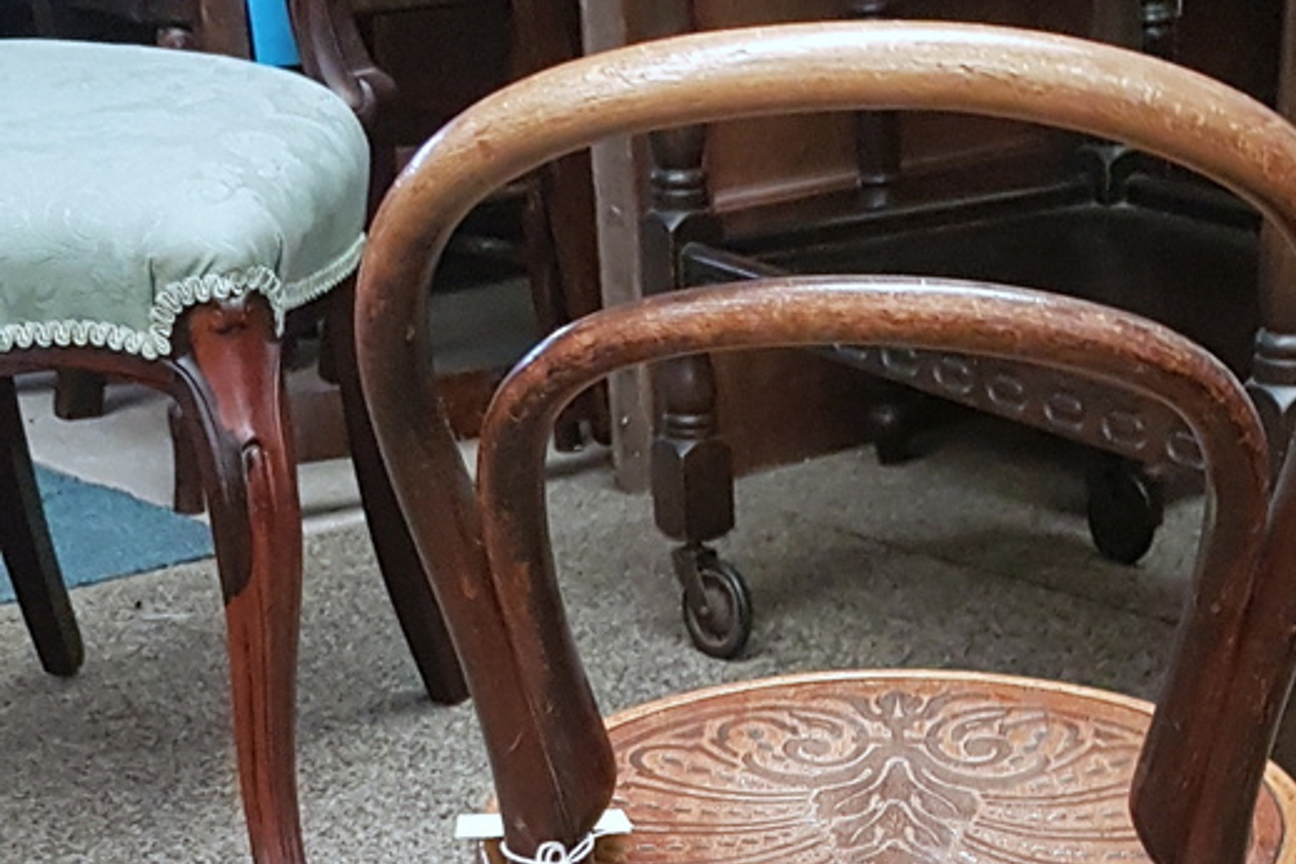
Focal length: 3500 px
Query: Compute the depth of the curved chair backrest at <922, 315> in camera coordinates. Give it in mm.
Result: 1009 millimetres.
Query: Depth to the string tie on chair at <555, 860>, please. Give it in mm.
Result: 1120 millimetres.
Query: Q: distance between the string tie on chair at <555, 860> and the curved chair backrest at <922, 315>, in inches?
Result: 8.8 inches.
